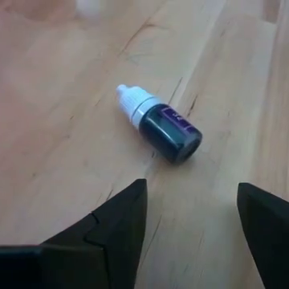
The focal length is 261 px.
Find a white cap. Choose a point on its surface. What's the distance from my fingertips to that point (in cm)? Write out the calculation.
Where the fingertips would meet: at (193, 192), depth ≈ 11.0 cm
White cap: at (138, 103), depth ≈ 12.2 cm
Ahead = object depth - fingertip depth = 12.2 - 11.0 = 1.2 cm
Right of the fingertips ≈ -2.5 cm
Down from the fingertips ≈ -4.0 cm
Straight-line distance = √(ahead² + right² + down²) = √(1.2² + (-2.5)² + (-4.0)²) = 4.9 cm
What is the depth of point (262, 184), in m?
0.127
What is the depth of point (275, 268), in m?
0.077
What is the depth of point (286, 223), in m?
0.070
